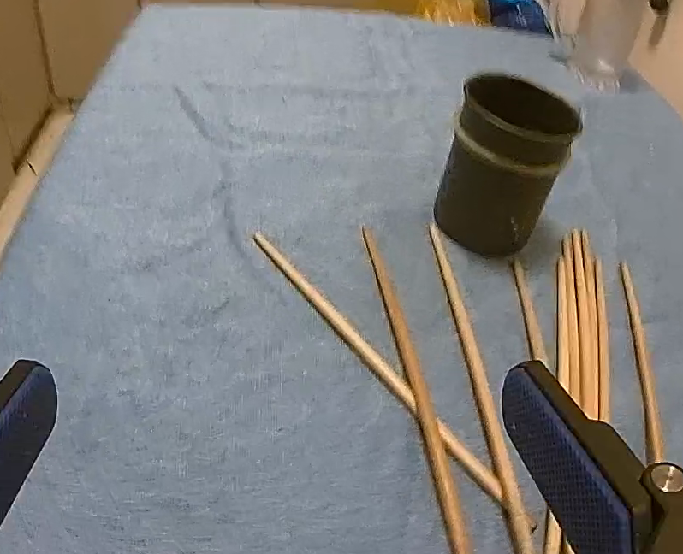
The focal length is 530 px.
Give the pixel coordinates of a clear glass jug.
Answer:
(602, 23)

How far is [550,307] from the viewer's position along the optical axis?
0.328 m

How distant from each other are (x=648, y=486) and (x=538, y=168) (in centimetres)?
25.6

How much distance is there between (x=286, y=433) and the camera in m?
0.250

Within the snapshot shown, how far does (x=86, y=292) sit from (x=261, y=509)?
163 mm

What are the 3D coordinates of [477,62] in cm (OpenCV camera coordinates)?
(16.5, -24.5, 56.6)

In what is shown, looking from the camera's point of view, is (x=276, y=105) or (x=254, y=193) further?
(x=276, y=105)

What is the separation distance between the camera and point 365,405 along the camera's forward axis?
266mm

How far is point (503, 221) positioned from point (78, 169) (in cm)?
30.8

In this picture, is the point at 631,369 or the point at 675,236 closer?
the point at 631,369

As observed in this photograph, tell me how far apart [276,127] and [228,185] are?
86 millimetres

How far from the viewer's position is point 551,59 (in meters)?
0.616

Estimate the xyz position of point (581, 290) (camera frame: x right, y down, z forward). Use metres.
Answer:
(0.165, 0.013, 0.335)

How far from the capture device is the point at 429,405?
26.2cm

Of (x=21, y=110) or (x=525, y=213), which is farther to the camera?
(x=21, y=110)

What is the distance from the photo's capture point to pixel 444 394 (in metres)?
0.277

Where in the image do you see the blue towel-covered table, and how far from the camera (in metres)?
(199,242), 0.325 metres

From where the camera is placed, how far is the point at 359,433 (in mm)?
255

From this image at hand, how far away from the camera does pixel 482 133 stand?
11.75 inches

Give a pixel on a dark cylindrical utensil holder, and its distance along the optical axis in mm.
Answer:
[507,177], 307 mm
